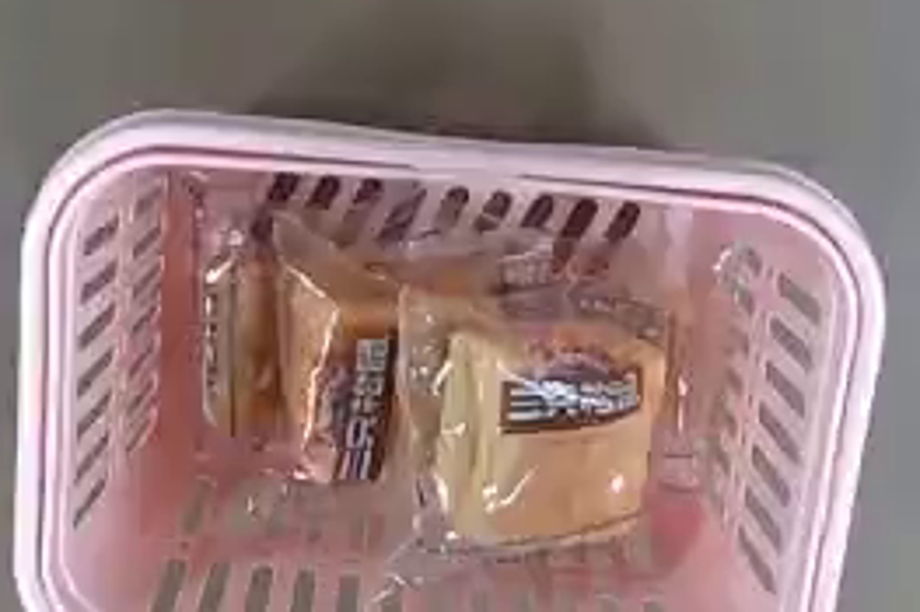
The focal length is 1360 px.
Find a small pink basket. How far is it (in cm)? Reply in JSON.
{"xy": [162, 592], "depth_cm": 50.6}
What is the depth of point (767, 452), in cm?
47.8
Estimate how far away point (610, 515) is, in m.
0.493
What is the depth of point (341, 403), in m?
0.494
